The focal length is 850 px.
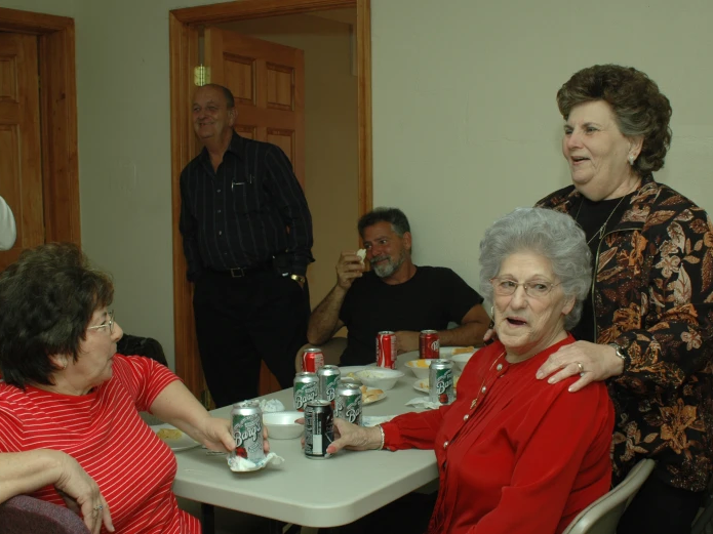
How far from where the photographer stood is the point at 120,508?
1.57 m

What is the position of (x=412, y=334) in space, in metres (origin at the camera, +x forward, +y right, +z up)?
(3.17, 0.21, -0.25)

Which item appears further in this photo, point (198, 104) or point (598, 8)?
point (198, 104)

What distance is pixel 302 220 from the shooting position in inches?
157

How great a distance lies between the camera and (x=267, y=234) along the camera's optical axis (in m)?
3.99

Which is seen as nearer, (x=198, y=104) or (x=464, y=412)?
(x=464, y=412)

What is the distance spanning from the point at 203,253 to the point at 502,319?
2.56m

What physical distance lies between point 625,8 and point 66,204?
3.19m

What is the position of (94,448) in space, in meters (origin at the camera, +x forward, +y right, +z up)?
(1.58, -0.49, -0.34)

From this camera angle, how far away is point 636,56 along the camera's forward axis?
3.09 metres

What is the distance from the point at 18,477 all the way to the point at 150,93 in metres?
3.44

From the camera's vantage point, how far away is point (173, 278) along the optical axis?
4477 millimetres

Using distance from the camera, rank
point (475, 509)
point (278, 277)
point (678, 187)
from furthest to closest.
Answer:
point (278, 277) → point (678, 187) → point (475, 509)

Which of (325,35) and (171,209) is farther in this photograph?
(325,35)

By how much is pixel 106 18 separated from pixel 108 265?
135cm

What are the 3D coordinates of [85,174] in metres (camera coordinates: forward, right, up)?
(4.81, -1.53, 0.52)

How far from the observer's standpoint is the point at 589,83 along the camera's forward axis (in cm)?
208

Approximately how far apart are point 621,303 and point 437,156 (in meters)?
1.77

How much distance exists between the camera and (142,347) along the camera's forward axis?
4.39 meters

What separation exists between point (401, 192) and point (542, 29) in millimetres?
908

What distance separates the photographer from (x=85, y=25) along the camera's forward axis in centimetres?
468

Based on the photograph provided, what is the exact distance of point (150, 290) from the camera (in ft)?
15.1

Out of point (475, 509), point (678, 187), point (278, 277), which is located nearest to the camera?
point (475, 509)
